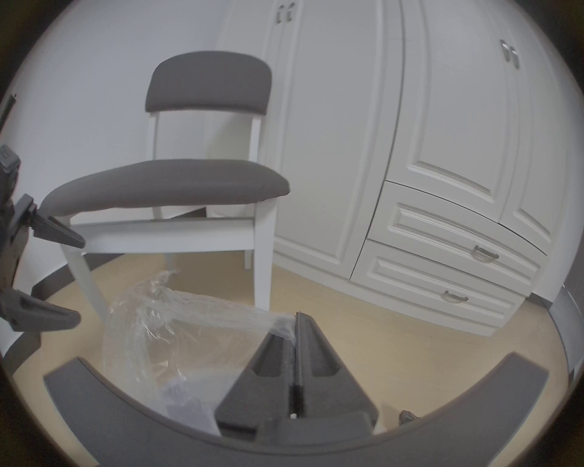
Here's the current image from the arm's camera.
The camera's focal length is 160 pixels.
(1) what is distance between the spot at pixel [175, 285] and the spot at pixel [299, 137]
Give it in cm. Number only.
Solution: 69.8
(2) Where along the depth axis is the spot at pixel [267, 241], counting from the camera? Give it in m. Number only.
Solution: 0.200
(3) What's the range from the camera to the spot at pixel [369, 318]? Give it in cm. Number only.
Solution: 49.6
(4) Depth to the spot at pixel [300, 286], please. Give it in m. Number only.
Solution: 0.618
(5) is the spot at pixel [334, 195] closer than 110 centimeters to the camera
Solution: yes
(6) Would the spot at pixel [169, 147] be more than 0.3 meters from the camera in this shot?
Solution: yes
